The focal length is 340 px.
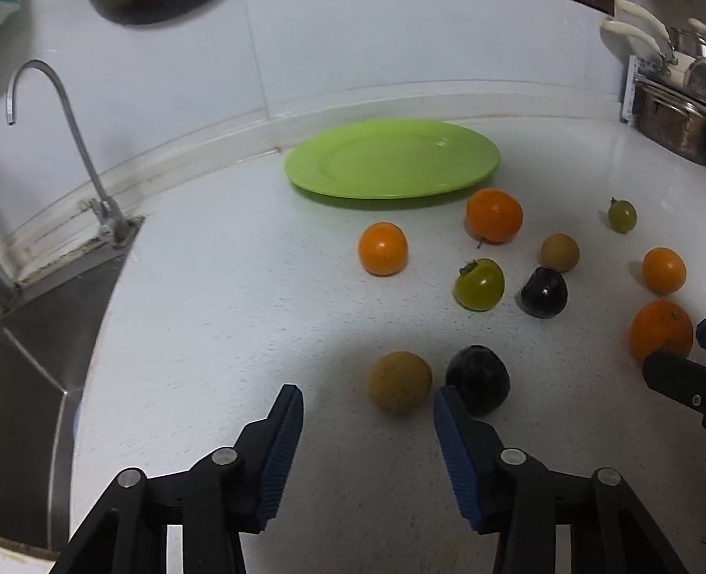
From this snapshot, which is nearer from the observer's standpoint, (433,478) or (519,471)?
(519,471)

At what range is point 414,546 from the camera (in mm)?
99

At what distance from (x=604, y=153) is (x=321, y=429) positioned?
0.496 meters

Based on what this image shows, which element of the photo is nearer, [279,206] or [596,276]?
[596,276]

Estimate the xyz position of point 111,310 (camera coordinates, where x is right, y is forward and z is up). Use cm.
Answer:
(-20.4, 23.2, -1.6)

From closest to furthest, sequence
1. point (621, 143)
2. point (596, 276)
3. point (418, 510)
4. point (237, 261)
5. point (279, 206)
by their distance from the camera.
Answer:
1. point (418, 510)
2. point (596, 276)
3. point (237, 261)
4. point (279, 206)
5. point (621, 143)

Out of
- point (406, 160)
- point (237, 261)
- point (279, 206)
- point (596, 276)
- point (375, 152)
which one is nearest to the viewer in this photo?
point (596, 276)

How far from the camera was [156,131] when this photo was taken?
1.198ft

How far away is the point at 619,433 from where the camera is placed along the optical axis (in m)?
0.112

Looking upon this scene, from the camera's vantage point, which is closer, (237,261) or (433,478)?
(433,478)

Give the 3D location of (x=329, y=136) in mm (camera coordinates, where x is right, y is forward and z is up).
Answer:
(-30, 381, 183)

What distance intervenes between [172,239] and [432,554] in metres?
0.324

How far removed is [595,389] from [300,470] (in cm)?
14.8

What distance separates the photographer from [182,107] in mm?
358

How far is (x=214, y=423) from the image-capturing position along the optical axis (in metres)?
0.149

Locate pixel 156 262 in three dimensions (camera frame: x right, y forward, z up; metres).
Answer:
(-0.179, 0.270, 0.024)

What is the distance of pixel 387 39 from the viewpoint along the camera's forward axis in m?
0.366

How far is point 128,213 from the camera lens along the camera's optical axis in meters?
0.380

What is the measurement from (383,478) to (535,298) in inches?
4.66

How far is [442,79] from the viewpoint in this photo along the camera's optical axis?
0.421m

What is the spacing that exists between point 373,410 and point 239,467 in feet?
0.283

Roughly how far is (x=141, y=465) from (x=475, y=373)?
172 mm

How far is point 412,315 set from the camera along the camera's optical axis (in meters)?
0.186
